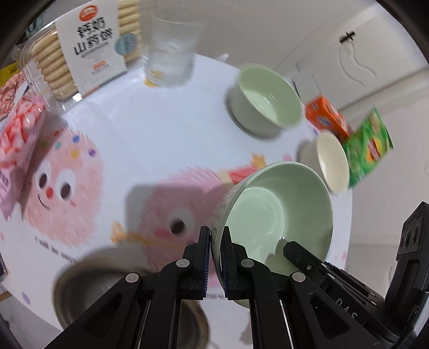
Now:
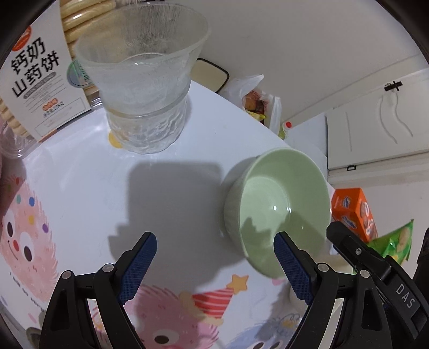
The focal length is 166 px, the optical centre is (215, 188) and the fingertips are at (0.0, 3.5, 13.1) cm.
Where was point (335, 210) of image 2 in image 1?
[309, 115]
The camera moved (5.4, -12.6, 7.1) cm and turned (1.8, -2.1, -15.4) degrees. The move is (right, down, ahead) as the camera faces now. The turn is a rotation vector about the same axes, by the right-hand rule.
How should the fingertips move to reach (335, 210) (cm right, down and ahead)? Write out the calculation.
Same point in image 1: (309, 115)
Lens distortion: too large to triangulate
Depth by eye: about 21.6 cm
Right of the camera: about 19.6 cm
Down from the camera: about 3.5 cm
From the fingertips = (right, down, depth) - fingertips = (19.6, 3.5, 21.6) - (0.0, 3.5, 13.1) = (19.6, 0.0, 8.5) cm
Between the fingers? no
